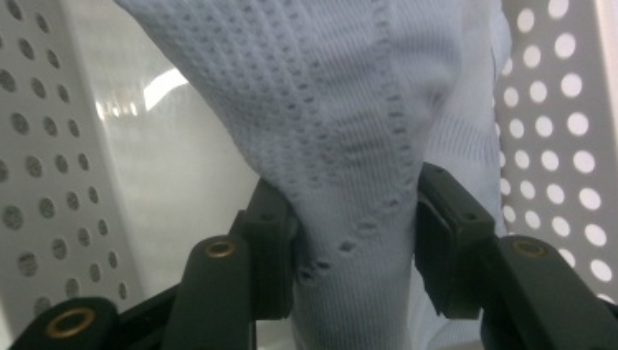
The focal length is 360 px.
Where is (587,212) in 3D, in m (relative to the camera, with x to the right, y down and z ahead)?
(0.110, 0.015, 0.138)

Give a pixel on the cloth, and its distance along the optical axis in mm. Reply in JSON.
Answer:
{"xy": [354, 94], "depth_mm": 79}

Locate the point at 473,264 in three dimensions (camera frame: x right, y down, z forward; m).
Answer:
(0.035, 0.019, 0.075)

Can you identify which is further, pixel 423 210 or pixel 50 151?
pixel 50 151

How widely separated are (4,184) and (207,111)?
89mm

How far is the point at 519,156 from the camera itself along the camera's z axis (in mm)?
166

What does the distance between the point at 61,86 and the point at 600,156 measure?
21.4cm

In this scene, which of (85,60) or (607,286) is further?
(85,60)

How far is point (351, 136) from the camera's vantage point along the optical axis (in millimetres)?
80

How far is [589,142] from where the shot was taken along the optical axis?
0.130m

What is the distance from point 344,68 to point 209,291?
5.2cm

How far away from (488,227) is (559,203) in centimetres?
10.3

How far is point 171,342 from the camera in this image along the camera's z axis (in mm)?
51

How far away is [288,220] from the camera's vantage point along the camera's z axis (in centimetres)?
8.2

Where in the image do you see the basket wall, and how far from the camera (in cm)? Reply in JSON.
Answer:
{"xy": [560, 136], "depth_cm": 14.1}

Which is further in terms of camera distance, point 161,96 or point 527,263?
point 161,96

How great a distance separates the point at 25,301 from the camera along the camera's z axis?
0.108 metres

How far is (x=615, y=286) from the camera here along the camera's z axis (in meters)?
0.135

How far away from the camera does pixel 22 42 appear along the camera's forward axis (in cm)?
13.3
